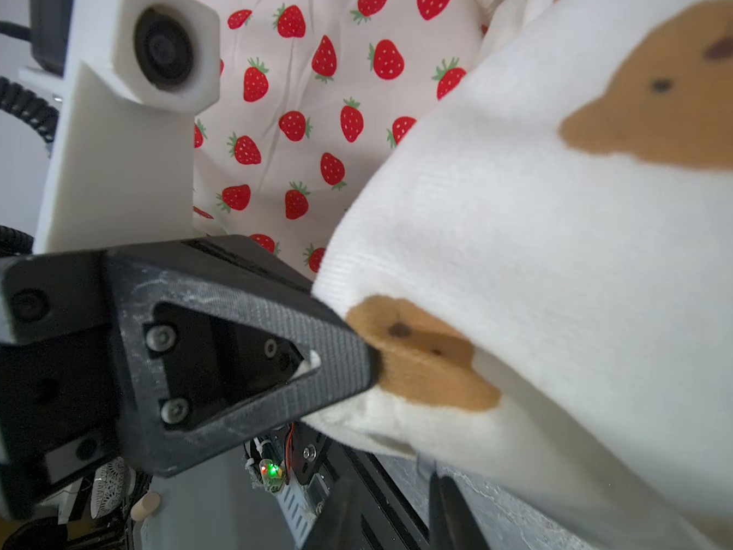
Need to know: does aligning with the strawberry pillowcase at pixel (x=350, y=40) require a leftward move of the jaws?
Yes
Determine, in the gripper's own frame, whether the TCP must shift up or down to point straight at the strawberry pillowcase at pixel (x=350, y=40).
Up
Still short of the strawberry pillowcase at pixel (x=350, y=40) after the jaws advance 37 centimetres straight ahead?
No
